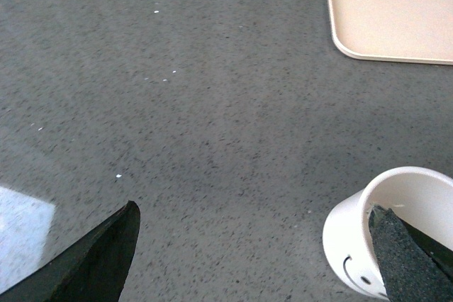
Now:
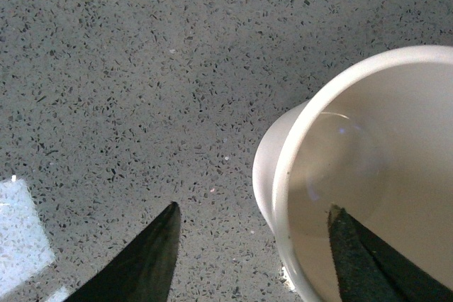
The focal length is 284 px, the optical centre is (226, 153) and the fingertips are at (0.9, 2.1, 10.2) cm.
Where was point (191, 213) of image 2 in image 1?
[278, 233]
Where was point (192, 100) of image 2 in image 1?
[300, 172]
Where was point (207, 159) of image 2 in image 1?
[298, 207]
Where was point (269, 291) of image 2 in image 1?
out of view
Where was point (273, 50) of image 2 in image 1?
[354, 165]
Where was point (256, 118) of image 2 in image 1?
[333, 197]
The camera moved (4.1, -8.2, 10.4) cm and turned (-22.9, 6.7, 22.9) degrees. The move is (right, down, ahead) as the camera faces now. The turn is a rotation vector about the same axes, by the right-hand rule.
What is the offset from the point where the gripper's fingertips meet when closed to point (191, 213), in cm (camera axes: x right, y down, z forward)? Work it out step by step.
Same point in image 1: (278, 233)
Lens distortion: small
Without the rotation = (278, 233) rotated by (22.9, -6.7, -22.9) degrees = (248, 101)
Shift in y = 101 − 213 = -112 px
Pixels from centre = 101 − 153 = -52 px
Depth = (focal length × move down − pixels from centre × move ahead) / shift = (284 × (-8.2) − (-52) × 10.4) / (-112) = (-2328.8 − (-540.8)) / (-112) = -1788 / (-112) = 16.0 cm
Right of the camera = (x − centre x) × depth / focal length = (191 − 226) × 16.0 / 284 = -2.0 cm
Down from the camera = (y − centre y) × depth / focal length = (213 − 153) × 16.0 / 284 = 3.4 cm
From the fingertips = (right, down, depth) − fingertips = (-2.0, 3.4, 16.0) − (0.9, 2.1, 10.2) = (-2.9, 1.3, 5.8) cm
Would the fingertips close on that exact spot? no
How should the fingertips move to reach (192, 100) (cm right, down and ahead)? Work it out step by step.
Same point in image 1: (300, 172)
Lens distortion: small
Without the rotation = (300, 172) rotated by (22.9, -6.7, -22.9) degrees = (248, 33)
Shift in y = 33 − 100 = -67 px
Pixels from centre = 33 − 153 = -120 px
Depth = (focal length × move down − pixels from centre × move ahead) / shift = (284 × (-8.2) − (-120) × 10.4) / (-67) = (-2328.8 − (-1248)) / (-67) = -1080.8 / (-67) = 16.1 cm
Right of the camera = (x − centre x) × depth / focal length = (192 − 226) × 16.1 / 284 = -1.9 cm
Down from the camera = (y − centre y) × depth / focal length = (100 − 153) × 16.1 / 284 = -3.0 cm
From the fingertips = (right, down, depth) − fingertips = (-1.9, -3.0, 16.1) − (0.9, 2.1, 10.2) = (-2.8, -5.1, 5.9) cm
Would the fingertips close on that exact spot? no
